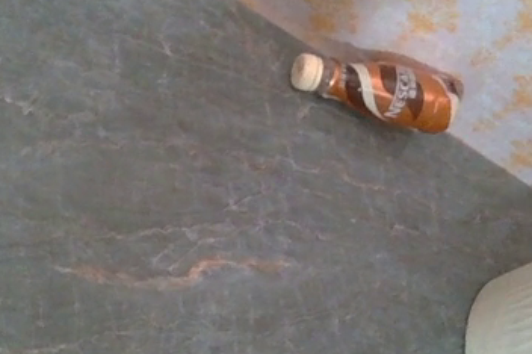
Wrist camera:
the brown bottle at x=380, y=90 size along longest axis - 163 millimetres
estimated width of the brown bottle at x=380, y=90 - 53 millimetres
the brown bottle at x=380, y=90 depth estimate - 545 millimetres
